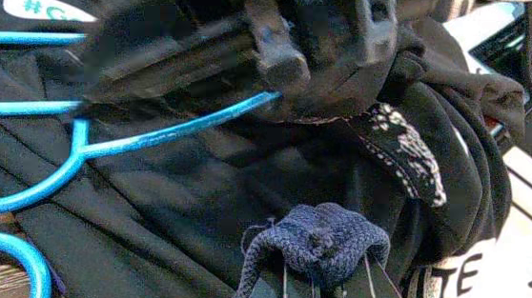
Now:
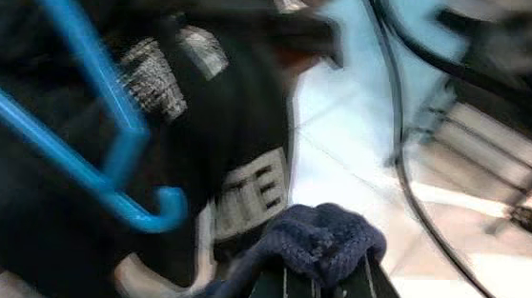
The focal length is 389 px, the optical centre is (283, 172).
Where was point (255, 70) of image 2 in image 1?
[488, 147]
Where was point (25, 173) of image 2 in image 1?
hidden
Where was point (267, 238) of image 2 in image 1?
on the gripper
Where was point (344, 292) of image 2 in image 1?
on the gripper
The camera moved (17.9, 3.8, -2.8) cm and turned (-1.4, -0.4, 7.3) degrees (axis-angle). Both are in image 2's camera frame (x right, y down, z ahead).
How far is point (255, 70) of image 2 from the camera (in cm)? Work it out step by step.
In image 1: (488, 147)
Lens distortion: small
Without the rotation = (488, 147) rotated by (1.4, 0.4, -7.3) degrees = (487, 111)
Parallax in x = 487 − 255 = 232 px
Pixels from centre = 487 − 283 = 204 px
Depth = (focal length × move right − pixels from centre × move ahead) / parallax = (389 × 17.9 − 204 × (-2.8)) / 232 = (6963.1 − (-571.2)) / 232 = 7534.3 / 232 = 32.5 cm
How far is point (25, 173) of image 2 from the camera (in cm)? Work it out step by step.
In image 1: hidden, so can't triangulate
Depth ≈ 23.0 cm
